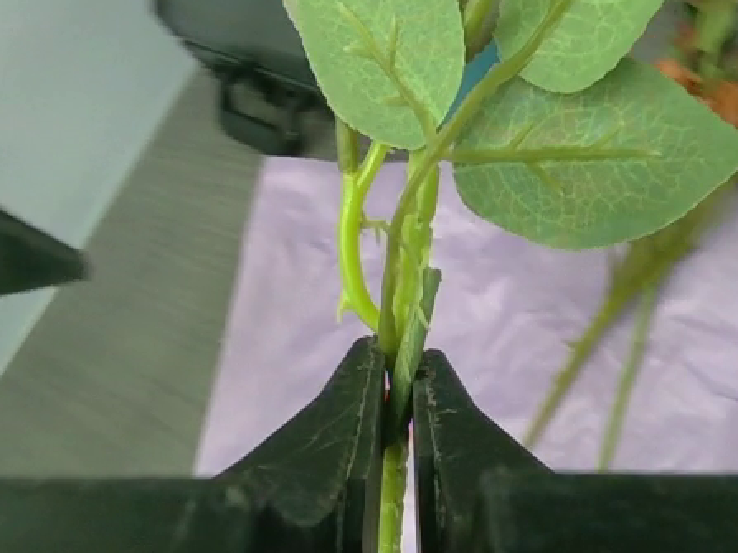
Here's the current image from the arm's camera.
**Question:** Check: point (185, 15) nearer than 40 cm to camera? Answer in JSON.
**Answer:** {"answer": false}

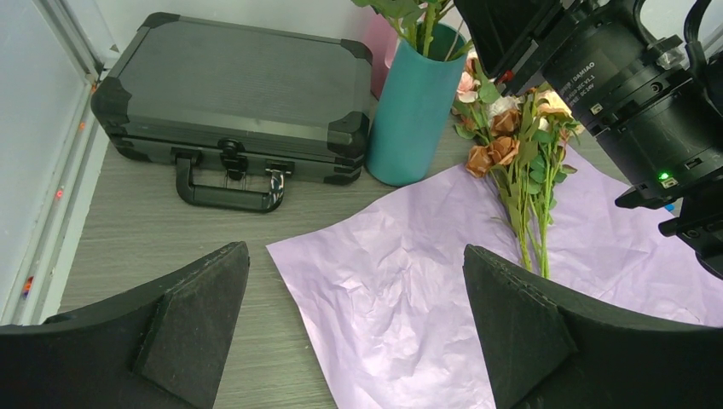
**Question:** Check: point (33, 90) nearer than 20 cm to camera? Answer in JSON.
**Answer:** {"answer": false}

